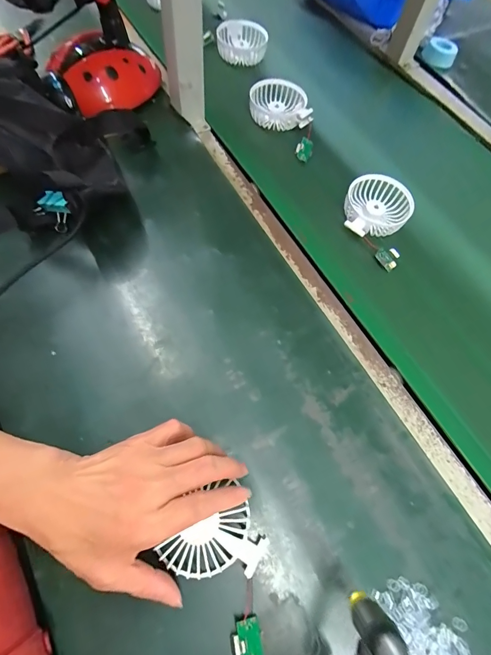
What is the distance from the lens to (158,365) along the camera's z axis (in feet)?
1.228

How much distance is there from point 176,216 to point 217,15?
51.3 cm

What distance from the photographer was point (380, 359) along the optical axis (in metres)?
0.388

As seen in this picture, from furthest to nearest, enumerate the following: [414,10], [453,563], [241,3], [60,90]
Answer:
[241,3] → [414,10] → [60,90] → [453,563]

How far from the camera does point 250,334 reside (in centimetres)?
38.8

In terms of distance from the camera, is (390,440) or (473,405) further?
(473,405)

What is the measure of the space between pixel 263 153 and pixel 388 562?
553 mm

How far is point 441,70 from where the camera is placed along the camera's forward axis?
633 millimetres

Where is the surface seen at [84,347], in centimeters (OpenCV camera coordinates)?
(-17.7, 2.3, 37.7)

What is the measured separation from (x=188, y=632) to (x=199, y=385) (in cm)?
20.6

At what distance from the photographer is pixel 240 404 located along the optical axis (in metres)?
0.363

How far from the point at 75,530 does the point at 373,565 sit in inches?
9.97

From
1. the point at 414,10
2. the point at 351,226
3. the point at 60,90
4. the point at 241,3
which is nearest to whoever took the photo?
the point at 351,226

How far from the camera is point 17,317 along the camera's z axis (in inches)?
14.71

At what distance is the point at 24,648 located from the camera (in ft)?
0.761

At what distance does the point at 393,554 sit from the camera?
0.311 m

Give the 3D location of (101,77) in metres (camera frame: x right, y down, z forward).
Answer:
(-0.210, -0.364, 0.498)

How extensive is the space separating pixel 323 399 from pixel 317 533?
125 mm

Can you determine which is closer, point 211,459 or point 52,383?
point 211,459

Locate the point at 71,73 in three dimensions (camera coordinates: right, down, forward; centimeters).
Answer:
(-24.1, -35.2, 47.5)

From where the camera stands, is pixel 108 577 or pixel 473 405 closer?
pixel 108 577

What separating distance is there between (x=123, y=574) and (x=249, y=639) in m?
0.118

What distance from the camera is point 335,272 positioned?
50.9cm
